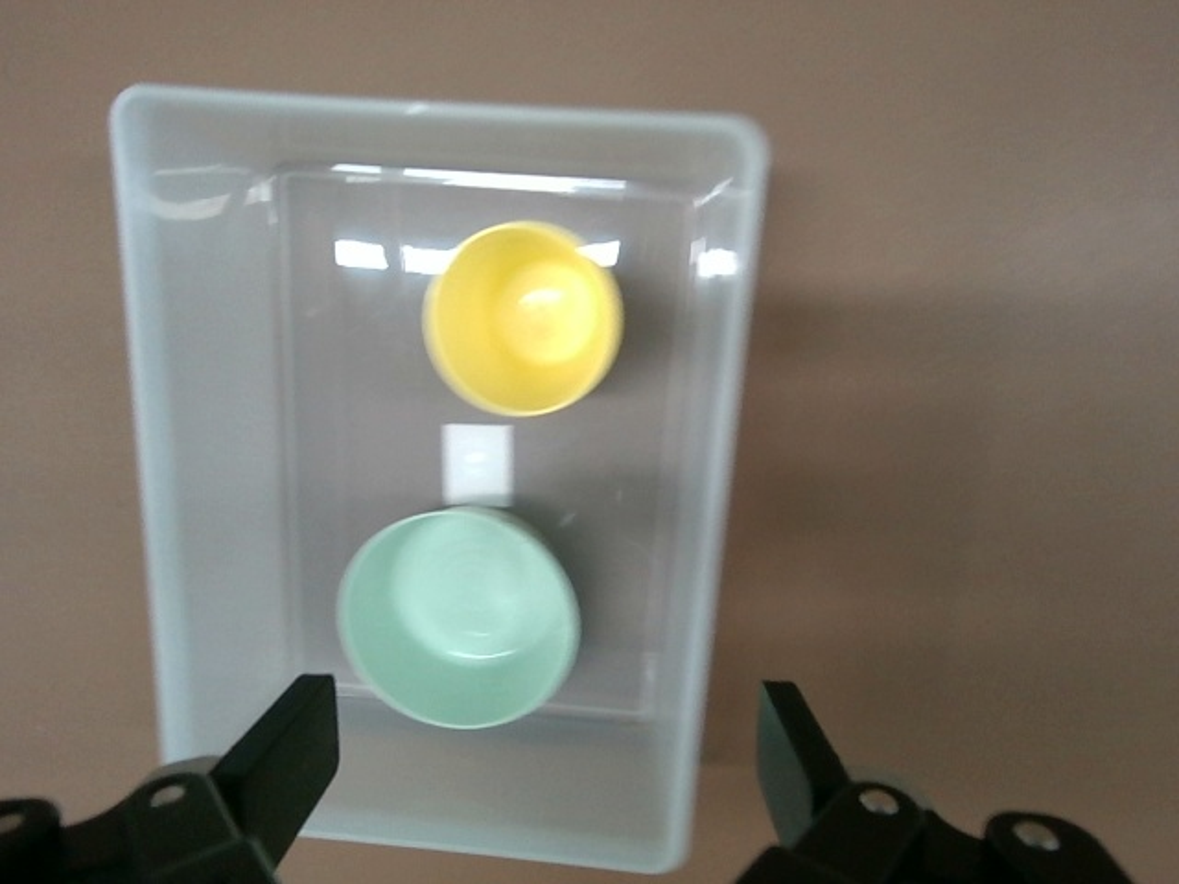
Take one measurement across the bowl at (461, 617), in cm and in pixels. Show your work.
Actual size: about 11.9 cm
Edge pixels: (423, 515), (494, 726)
Size in the image = sqrt((494 - 423)^2 + (726 - 515)^2) = 223 px
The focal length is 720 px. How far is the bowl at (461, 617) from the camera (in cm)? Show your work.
Distance from the camera = focal length * actual size / size in the image = 720 * 11.9 / 223 = 38.4 cm
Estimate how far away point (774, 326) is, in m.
0.366
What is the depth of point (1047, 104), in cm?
33.6
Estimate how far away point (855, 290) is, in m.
0.360
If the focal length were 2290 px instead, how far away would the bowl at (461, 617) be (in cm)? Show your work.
Distance from the camera = focal length * actual size / size in the image = 2290 * 11.9 / 223 = 122.2 cm
